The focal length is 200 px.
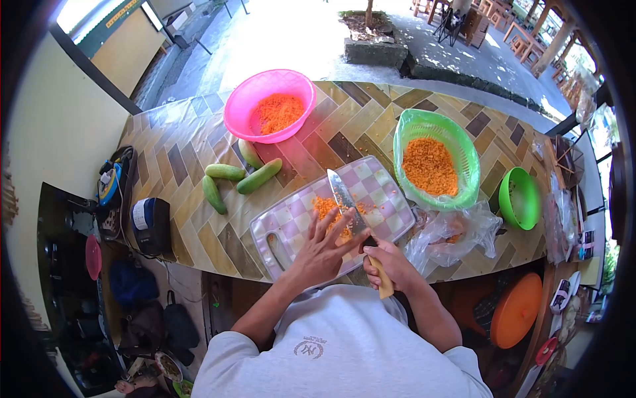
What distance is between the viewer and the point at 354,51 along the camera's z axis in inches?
66.83

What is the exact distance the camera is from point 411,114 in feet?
1.300

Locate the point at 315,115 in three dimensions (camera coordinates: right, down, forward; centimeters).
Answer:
(-0.2, -22.2, 55.4)

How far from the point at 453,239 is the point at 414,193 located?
199mm

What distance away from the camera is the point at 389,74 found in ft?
6.179

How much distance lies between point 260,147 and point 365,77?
5.953 ft

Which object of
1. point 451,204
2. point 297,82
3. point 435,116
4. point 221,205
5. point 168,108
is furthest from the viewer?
point 168,108

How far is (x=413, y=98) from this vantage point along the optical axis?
559 mm

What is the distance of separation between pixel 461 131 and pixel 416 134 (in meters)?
0.123

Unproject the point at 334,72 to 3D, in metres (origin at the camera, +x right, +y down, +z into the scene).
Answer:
(0.193, -1.293, 1.894)

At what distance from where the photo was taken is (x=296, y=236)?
0.455 m

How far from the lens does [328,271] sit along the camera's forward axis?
0.357m

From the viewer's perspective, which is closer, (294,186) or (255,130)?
(294,186)

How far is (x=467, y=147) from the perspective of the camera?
15.31 inches

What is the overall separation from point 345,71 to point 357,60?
0.684ft

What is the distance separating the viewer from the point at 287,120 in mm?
540

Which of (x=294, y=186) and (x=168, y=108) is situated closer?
(x=294, y=186)

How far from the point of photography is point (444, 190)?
408 millimetres

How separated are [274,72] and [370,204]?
0.459 metres

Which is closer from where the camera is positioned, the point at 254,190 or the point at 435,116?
the point at 435,116

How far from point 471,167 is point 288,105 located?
520mm

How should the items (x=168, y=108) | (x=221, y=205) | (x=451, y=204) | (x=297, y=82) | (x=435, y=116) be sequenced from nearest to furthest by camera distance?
(x=451, y=204), (x=435, y=116), (x=221, y=205), (x=297, y=82), (x=168, y=108)

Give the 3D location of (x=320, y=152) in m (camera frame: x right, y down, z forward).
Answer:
(0.013, -0.105, 0.522)
